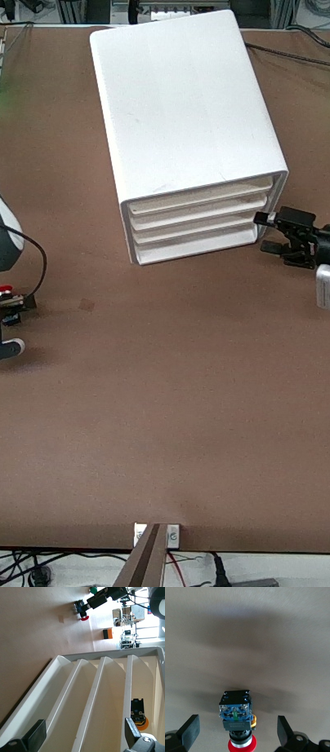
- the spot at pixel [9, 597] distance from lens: 10.7 in
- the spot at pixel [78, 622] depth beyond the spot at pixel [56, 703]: 12.2 in
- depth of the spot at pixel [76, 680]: 11.8 in
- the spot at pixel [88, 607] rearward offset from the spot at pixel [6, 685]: 11.8 in
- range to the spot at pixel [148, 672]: 12.3 in
